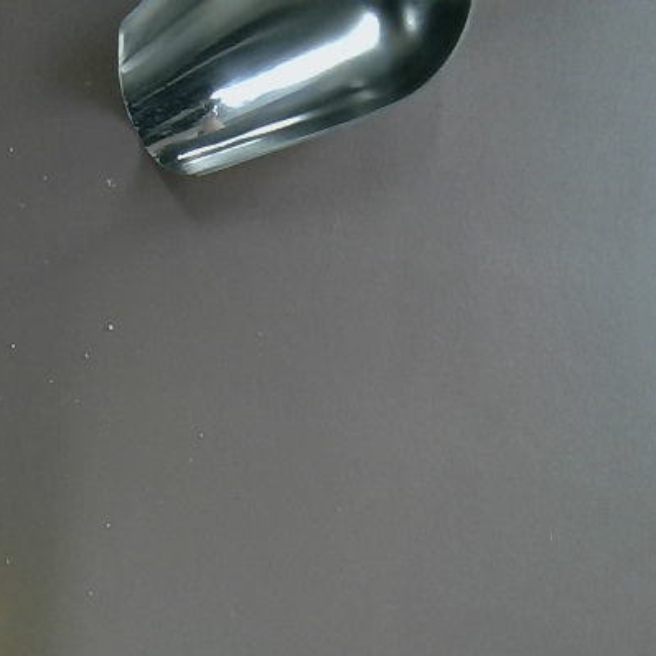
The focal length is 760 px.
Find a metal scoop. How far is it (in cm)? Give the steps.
Pixel: (229, 81)
Opposite edges: (121, 87), (419, 87)
Apparent size = 419 - 121 = 298 px
Actual size ≈ 12.3 cm
Depth = focal length × actual size / apparent size = 760 × 12.3 / 298 = 31.4 cm
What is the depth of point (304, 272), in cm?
33.9
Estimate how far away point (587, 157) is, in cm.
34.3
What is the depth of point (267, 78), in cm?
30.9
